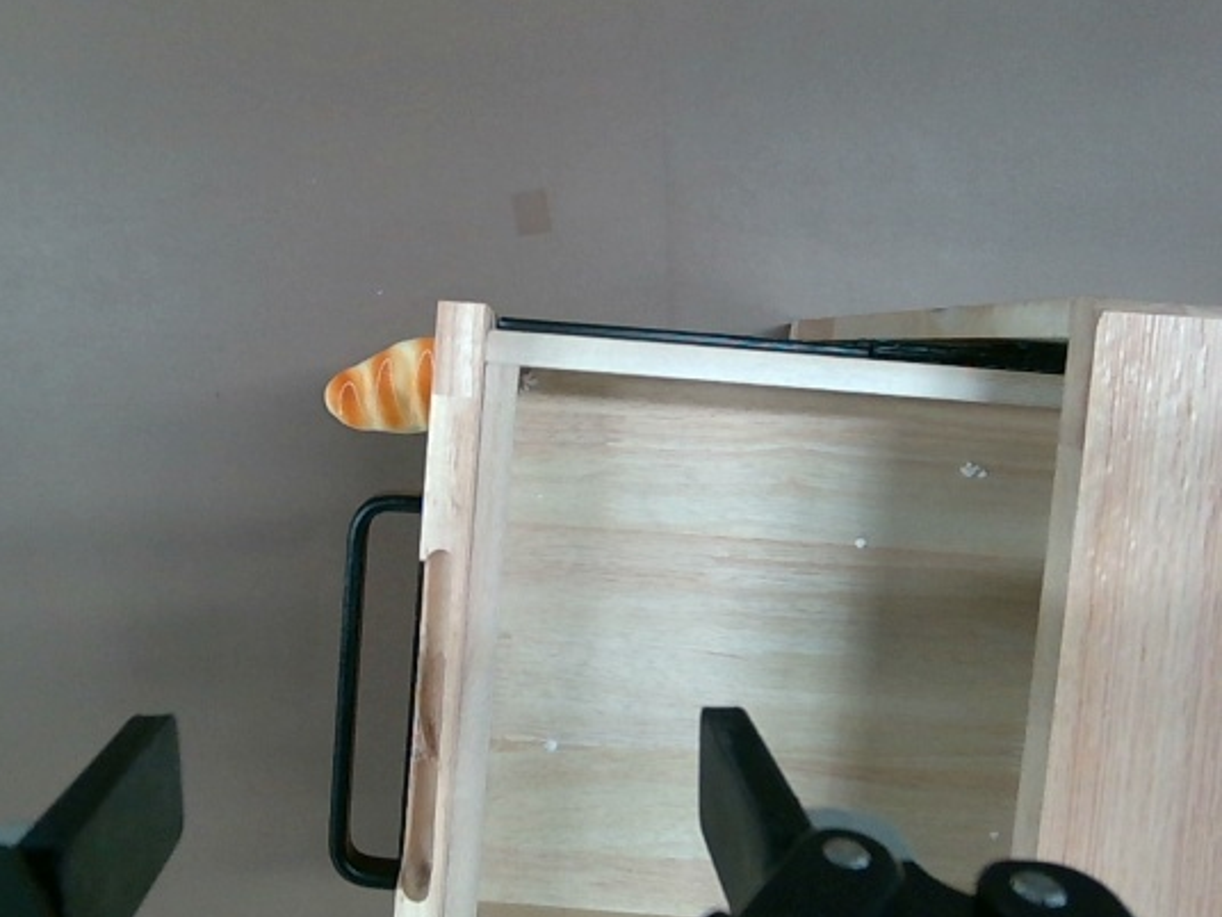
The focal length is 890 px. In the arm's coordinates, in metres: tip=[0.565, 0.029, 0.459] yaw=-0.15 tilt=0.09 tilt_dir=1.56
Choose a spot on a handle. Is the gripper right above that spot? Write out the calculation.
Handle: pixel (363, 867)
Spot straight below the gripper: (468, 517)
Offset right in the image ≈ -0.050 m
Offset up in the image ≈ -0.161 m
Image right, in the arm's axes = (cos(yaw), sin(yaw)) = (cos(-0.15), sin(-0.15)) = (0.989, -0.149)
Image up, in the arm's axes = (-sin(yaw), cos(yaw)) = (0.149, 0.989)
Move = offset right × image right + offset up × image up = -0.050 × (0.989, -0.149) + (-0.161) × (0.149, 0.989) = (-0.073, -0.152) m
Target = tip + move = (0.565, 0.029) + (-0.073, -0.152) = (0.492, -0.123) m
Length of the move = √((-0.073)² + (-0.152)²) = 0.169 m
Lined up (within 0.02 m)? 0.169 ≥ 0.02, so no
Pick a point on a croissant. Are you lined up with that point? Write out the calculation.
Croissant: pixel (384, 393)
Spot straight below the gripper: (468, 517)
Offset right in the image ≈ -0.067 m
Offset up in the image ≈ 0.027 m
Image right, in the arm's axes = (cos(yaw), sin(yaw)) = (cos(-0.15), sin(-0.15)) = (0.989, -0.149)
Image up, in the arm's axes = (-sin(yaw), cos(yaw)) = (0.149, 0.989)
Move = offset right × image right + offset up × image up = -0.067 × (0.989, -0.149) + 0.027 × (0.149, 0.989) = (-0.062, 0.037) m
Target = tip + move = (0.565, 0.029) + (-0.062, 0.037) = (0.503, 0.066) m
Length of the move = √((-0.062)² + 0.037²) = 0.072 m
Lined up (within 0.02 m)? 0.072 ≥ 0.02, so no
